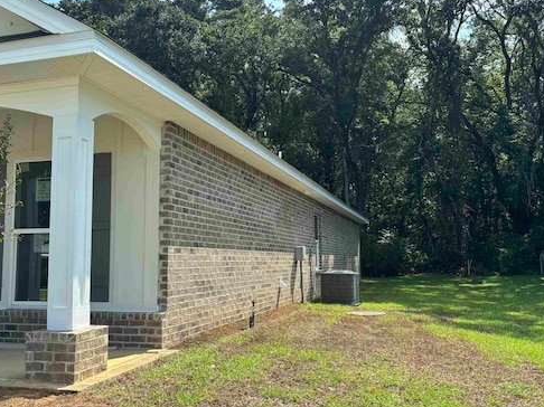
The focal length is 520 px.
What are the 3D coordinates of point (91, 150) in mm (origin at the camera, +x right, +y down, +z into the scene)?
(-1864, -548, 5335)

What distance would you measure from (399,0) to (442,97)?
5824mm

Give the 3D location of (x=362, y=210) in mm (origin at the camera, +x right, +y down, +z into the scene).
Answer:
(5032, 404, 29265)

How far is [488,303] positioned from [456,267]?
625 inches

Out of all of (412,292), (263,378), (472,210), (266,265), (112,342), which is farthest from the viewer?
(472,210)

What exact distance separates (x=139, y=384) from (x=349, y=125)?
944 inches

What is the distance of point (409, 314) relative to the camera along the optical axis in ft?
35.3

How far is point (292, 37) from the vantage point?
25860mm

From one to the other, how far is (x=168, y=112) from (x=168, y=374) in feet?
10.4

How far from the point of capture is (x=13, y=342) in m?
6.89

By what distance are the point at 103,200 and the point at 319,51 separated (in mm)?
21451

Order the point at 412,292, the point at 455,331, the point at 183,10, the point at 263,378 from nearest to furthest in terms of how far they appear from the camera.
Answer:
the point at 263,378, the point at 455,331, the point at 412,292, the point at 183,10

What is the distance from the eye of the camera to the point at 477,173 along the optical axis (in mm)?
30207

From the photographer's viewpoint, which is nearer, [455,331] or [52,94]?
[52,94]

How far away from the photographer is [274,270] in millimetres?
11329

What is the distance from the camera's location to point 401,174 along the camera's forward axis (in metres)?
31.8

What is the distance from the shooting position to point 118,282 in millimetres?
6830

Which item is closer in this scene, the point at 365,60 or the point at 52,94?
the point at 52,94

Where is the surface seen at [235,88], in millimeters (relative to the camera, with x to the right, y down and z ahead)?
(-1939, -6102, 27634)

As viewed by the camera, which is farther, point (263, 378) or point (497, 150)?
point (497, 150)

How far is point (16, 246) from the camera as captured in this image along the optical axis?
23.9ft

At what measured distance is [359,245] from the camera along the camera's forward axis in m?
26.3

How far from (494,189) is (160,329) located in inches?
1109
